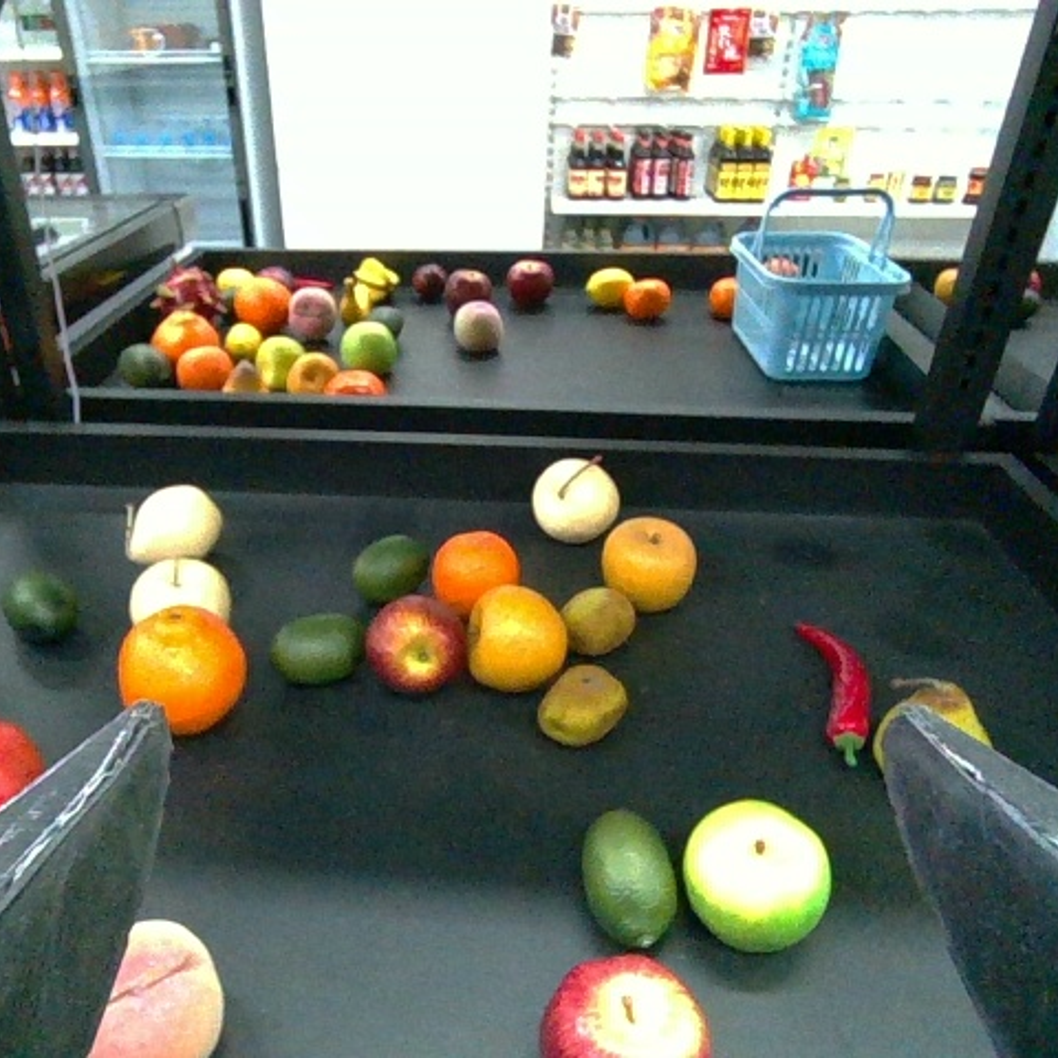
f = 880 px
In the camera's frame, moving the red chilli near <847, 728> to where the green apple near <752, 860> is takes 4.8 inches left, 1.8 inches down and 5.8 inches back.
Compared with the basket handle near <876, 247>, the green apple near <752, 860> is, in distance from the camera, closer.
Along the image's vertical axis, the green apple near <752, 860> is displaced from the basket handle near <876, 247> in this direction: down.
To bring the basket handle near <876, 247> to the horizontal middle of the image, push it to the left.
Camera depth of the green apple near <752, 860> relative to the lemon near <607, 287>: closer.
